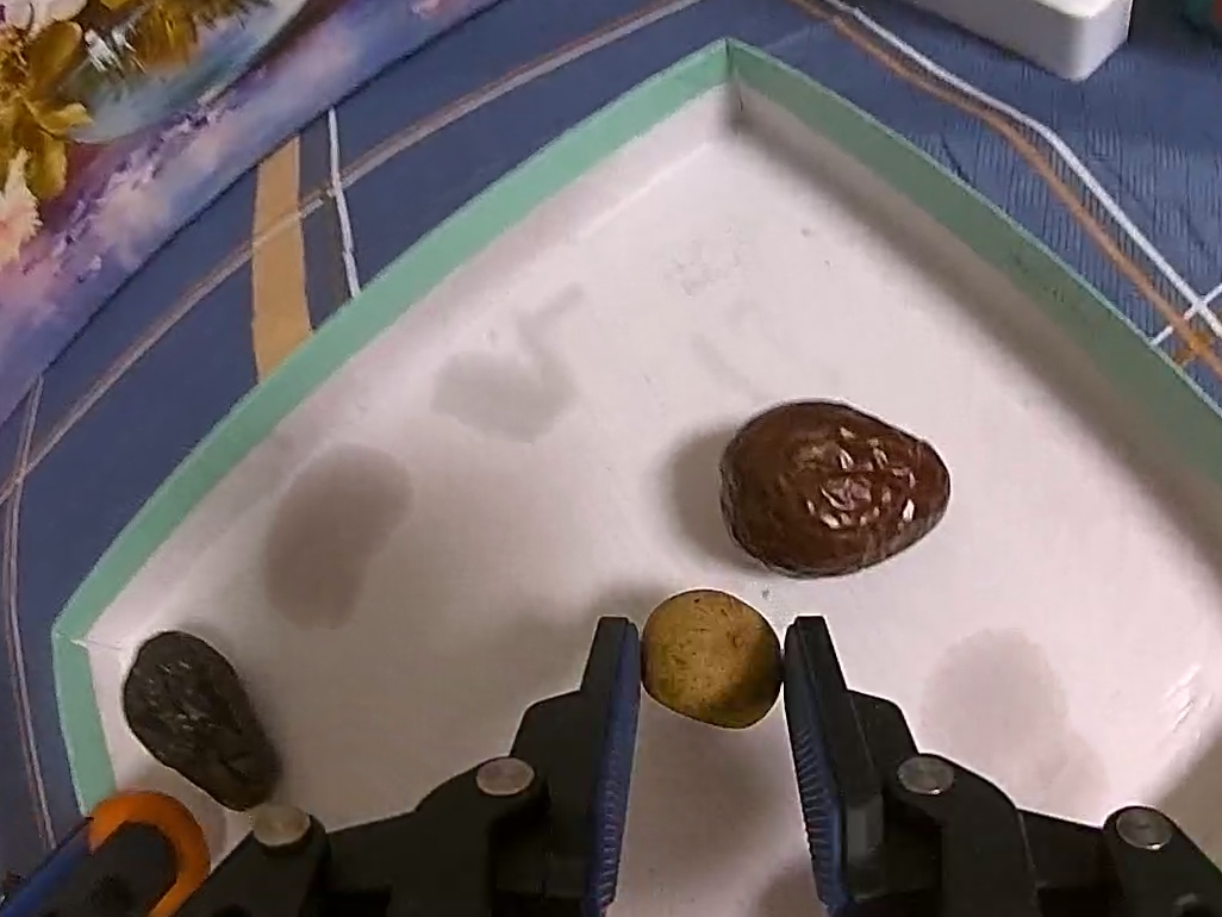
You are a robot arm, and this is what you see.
the brown wrinkled fruit at x=828, y=490 breadth	1.8 in
lens-to-tray at x=405, y=534 distance	7.2 in
